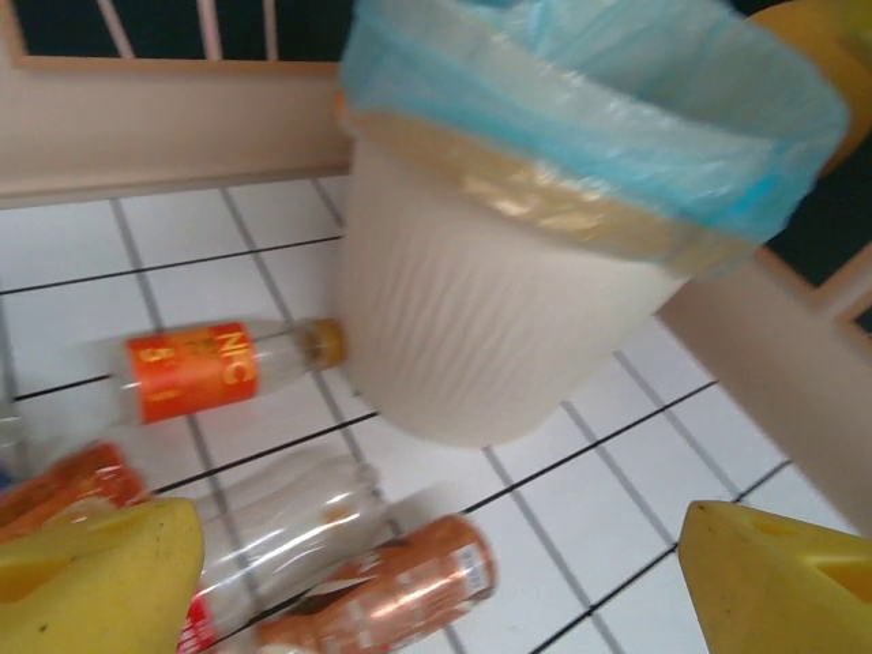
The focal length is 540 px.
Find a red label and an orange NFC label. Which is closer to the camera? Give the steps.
Red label: pixel (198, 634), depth ≈ 26.6 cm
Orange NFC label: pixel (192, 371), depth ≈ 35.0 cm
Comparison: 26.6 < 35.0
Answer: red label
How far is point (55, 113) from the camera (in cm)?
46.1
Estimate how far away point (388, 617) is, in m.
0.29
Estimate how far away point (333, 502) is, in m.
0.38
